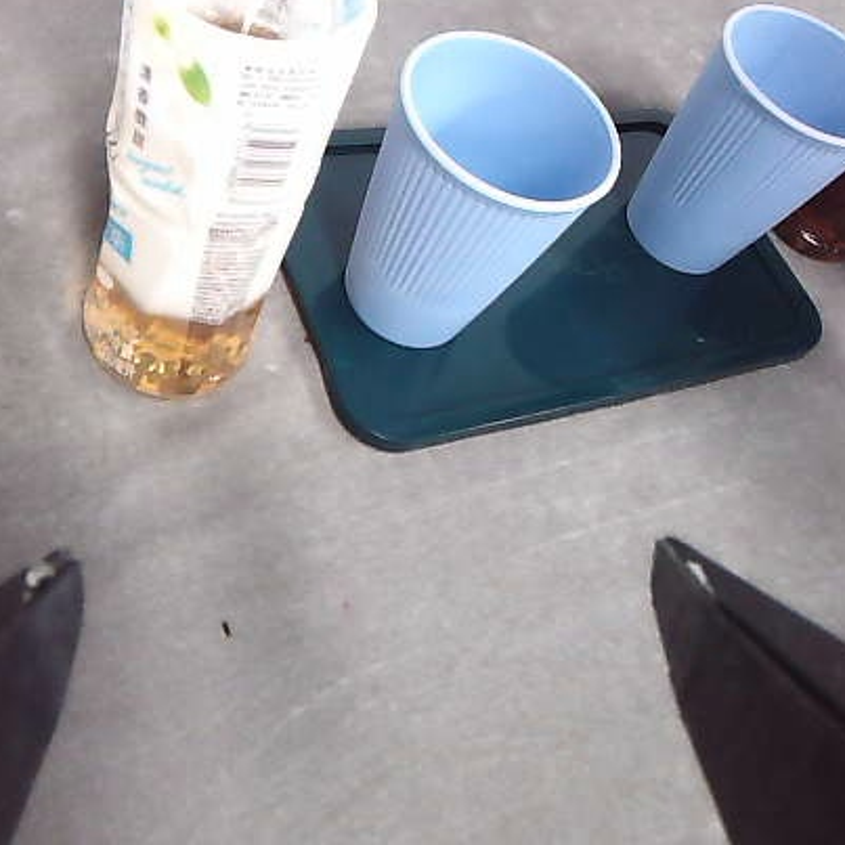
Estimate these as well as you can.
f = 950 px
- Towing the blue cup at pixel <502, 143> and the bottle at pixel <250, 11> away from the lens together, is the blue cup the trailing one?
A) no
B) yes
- A
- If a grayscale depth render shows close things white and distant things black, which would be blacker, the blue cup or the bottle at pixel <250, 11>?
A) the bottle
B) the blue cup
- B
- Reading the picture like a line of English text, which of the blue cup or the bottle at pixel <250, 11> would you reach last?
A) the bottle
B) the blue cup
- B
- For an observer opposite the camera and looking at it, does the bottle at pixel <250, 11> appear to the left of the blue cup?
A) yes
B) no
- B
